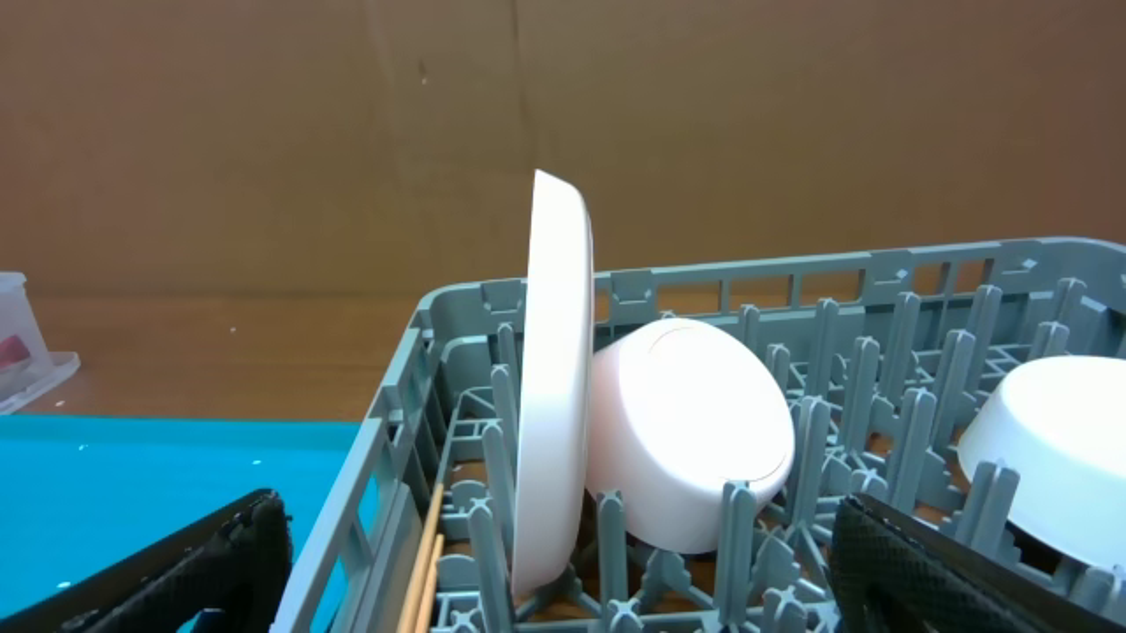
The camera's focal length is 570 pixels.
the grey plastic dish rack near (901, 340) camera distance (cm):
39.1
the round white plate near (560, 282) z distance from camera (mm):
182
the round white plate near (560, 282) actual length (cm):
14.4
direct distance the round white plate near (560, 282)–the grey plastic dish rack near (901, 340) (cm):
31.7
